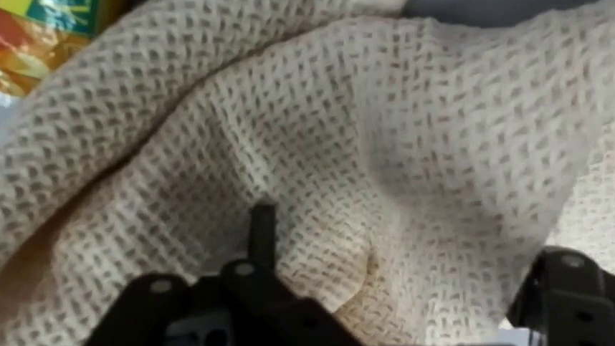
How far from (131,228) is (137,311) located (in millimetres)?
36

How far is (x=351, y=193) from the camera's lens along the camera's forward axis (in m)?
0.152

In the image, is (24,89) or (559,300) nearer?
(559,300)

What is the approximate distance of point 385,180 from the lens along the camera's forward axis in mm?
142

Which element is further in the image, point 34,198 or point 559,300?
point 34,198

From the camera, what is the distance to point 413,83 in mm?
129

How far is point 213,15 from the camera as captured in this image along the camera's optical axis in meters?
0.134

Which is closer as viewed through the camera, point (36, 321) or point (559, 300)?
point (559, 300)

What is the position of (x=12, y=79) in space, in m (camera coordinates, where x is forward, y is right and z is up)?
(0.144, -0.084, 0.026)

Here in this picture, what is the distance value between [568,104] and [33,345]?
14.1 cm

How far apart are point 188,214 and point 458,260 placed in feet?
0.234

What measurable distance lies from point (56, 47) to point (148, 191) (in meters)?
0.045

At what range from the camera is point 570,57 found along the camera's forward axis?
0.384 feet

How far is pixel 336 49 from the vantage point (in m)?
0.137

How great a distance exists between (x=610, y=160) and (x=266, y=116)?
108 millimetres

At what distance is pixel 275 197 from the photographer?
0.151 m

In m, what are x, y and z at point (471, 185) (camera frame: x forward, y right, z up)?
(0.126, 0.039, -0.003)

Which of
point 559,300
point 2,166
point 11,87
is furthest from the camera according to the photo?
point 11,87

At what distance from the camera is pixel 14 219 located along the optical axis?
127 mm

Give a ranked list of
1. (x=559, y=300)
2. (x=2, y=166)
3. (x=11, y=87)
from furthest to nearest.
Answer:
(x=11, y=87), (x=2, y=166), (x=559, y=300)

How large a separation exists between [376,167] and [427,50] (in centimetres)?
3.3

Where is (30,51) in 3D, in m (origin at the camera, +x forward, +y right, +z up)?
(0.136, -0.074, 0.032)

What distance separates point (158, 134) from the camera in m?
0.141
